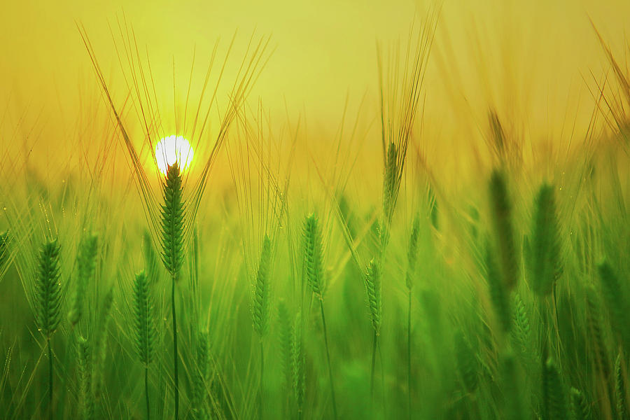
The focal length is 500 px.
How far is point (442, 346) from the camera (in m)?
0.373
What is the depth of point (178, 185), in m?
0.325
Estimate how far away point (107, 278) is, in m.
0.360
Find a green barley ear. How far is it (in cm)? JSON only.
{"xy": [504, 229], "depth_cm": 26.1}
